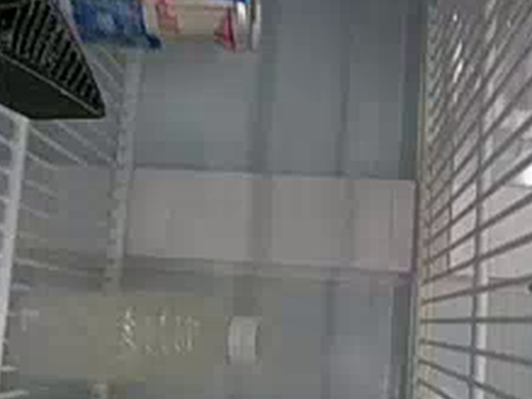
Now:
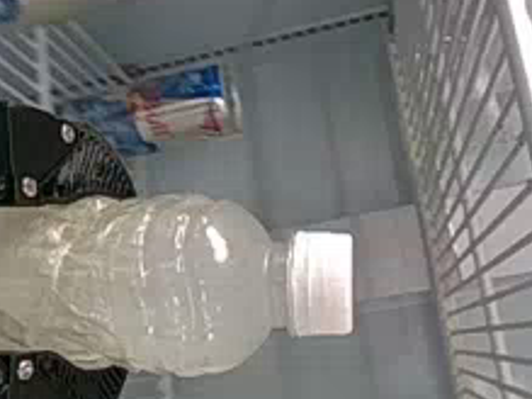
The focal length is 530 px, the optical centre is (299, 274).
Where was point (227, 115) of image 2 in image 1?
[245, 28]
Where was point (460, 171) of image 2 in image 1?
[484, 147]
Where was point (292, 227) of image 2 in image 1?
[282, 174]
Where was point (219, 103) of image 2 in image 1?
[241, 11]
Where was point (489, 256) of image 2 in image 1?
[478, 252]
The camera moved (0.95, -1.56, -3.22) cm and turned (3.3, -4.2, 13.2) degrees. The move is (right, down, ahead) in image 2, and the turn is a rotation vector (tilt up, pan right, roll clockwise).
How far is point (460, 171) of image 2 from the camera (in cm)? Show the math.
Match in image 1: (484, 147)
Lens distortion: small
Corrected for the turn = (484, 147) rotated by (-3.3, 4.2, -13.2) degrees = (494, 132)
Disparity in y = 132 − 171 = -39 px
Pixels from centre = 132 − 274 = -142 px
Depth = (focal length × move down − pixels from centre × move ahead) / disparity = (530 × (-1.56) − (-142) × (-3.22)) / (-39) = (-826.8 − 457.24) / (-39) = -1284.04 / (-39) = 32.9 cm
